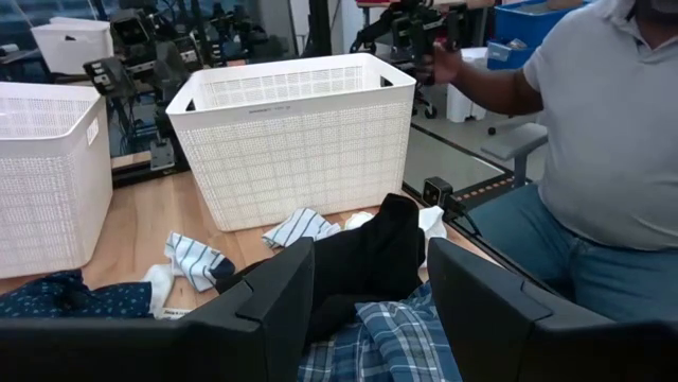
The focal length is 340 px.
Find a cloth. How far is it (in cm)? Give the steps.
Pixel: (304, 224)
Endpoints: (265, 233), (326, 220)
Size in the image = sqrt((326 - 265)^2 + (233 - 220)^2) = 62 px
True size: about 9.8 cm
Depth = focal length * true size / size in the image = 340 * 9.8 / 62 = 53.7 cm
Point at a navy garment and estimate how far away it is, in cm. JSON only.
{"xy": [55, 296], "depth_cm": 37.0}
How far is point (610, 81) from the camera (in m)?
0.526
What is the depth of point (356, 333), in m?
0.317
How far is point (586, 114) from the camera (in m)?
0.562
